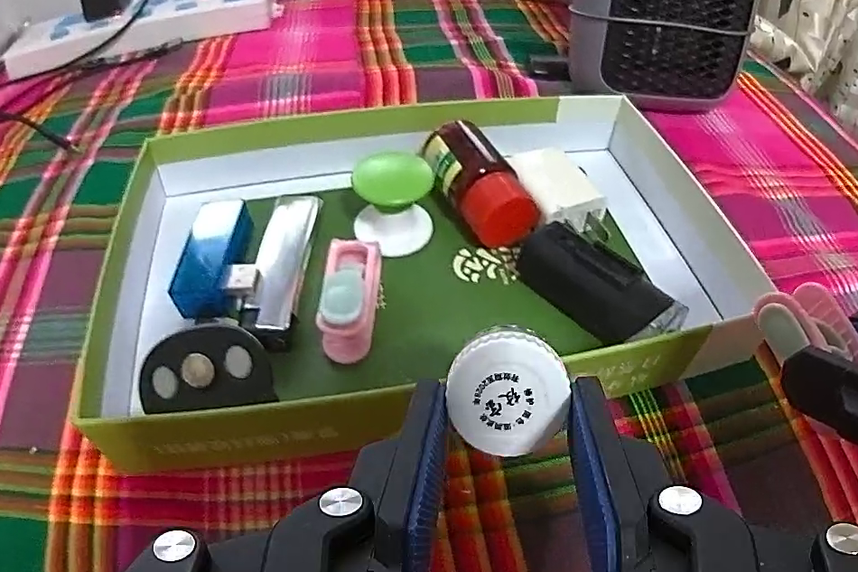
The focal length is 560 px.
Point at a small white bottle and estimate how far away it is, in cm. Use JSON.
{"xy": [504, 392], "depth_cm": 11.4}
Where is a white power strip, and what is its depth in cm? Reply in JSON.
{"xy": [143, 26], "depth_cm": 34.8}
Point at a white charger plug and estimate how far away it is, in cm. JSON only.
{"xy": [558, 184], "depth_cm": 24.2}
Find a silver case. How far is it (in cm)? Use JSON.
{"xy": [283, 266], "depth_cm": 20.4}
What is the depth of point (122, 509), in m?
0.135
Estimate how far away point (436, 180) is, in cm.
24.0
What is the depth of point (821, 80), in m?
0.808
